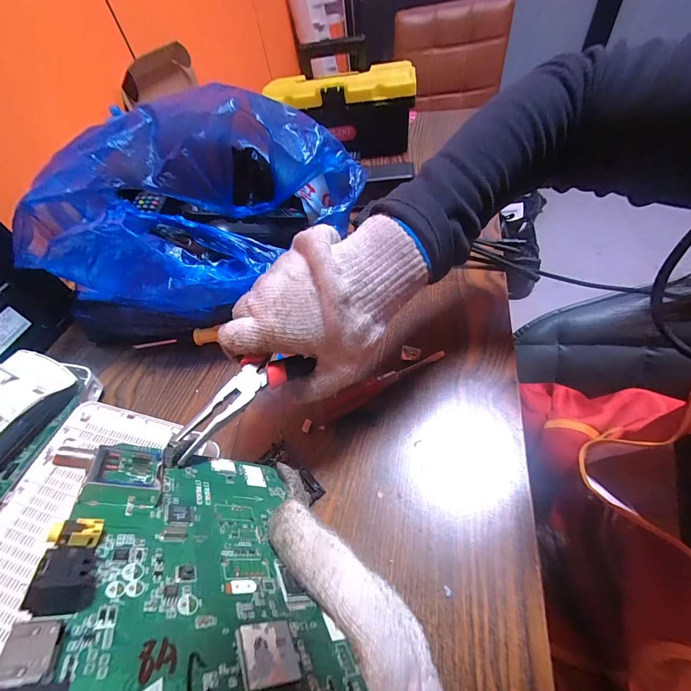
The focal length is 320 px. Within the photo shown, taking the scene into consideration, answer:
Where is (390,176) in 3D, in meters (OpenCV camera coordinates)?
(0.067, -0.256, 0.485)

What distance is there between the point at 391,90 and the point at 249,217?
362 mm

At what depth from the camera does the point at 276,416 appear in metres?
0.311

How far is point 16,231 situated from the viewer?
0.321 meters

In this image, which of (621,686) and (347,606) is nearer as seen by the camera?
(347,606)

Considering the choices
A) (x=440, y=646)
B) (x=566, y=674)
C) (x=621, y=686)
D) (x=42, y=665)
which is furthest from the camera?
(x=566, y=674)

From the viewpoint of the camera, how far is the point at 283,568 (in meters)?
0.150

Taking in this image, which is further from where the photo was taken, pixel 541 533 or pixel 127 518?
pixel 541 533

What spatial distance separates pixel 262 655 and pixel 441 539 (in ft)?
0.541

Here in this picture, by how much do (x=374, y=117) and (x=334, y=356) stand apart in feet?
1.905

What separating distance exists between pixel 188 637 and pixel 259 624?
0.025 meters

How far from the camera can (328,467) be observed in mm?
281

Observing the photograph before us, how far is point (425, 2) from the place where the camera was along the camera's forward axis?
2.671 ft

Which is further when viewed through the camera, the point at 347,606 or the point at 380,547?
the point at 380,547

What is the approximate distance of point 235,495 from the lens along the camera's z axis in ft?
0.593

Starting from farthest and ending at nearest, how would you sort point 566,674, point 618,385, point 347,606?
point 618,385
point 566,674
point 347,606

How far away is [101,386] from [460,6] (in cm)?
115.3

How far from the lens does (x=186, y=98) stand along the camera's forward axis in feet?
1.043

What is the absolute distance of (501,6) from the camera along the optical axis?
770mm

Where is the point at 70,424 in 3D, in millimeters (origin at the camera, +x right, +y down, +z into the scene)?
(-248, 71, 290)

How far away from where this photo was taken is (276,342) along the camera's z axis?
8.00 inches

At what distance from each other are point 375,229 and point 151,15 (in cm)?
123.6

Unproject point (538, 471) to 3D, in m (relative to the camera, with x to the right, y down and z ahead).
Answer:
(0.232, 0.151, 0.392)
